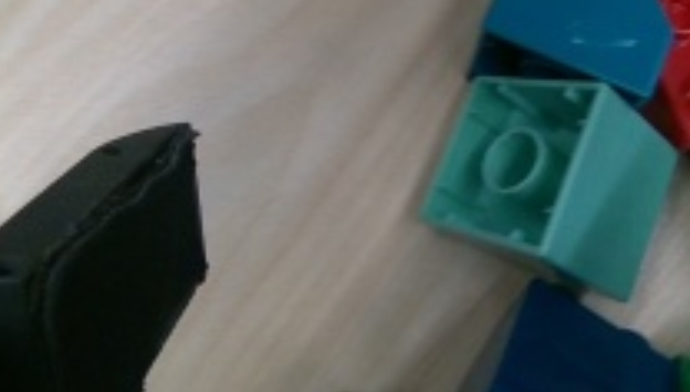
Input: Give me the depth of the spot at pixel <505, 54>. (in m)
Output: 0.136
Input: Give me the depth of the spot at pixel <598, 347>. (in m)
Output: 0.124
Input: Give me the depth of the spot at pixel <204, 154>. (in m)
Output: 0.154
